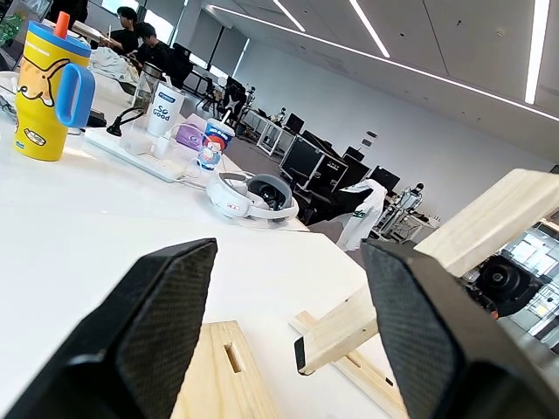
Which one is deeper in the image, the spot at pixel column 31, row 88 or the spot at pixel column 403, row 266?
the spot at pixel column 31, row 88
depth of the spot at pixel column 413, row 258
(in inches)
2.8 in
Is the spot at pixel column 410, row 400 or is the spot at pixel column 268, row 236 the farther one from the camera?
the spot at pixel column 268, row 236
